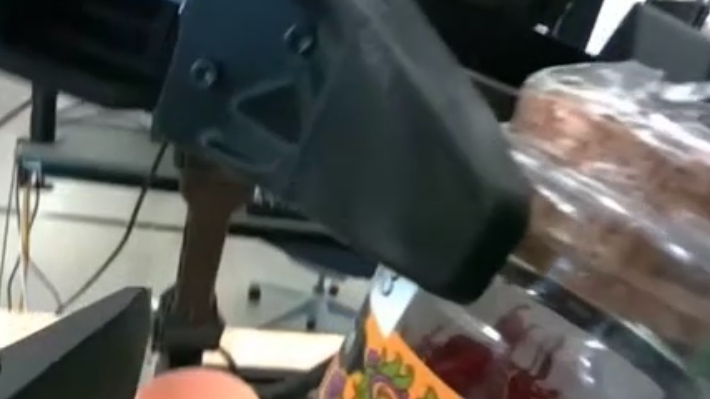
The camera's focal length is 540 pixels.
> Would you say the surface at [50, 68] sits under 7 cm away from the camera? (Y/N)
N
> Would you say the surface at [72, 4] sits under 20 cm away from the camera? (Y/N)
Y
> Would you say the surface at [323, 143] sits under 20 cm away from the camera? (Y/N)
Y
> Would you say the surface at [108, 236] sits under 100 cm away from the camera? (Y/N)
N
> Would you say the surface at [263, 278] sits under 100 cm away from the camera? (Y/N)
N
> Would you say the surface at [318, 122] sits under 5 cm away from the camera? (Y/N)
N
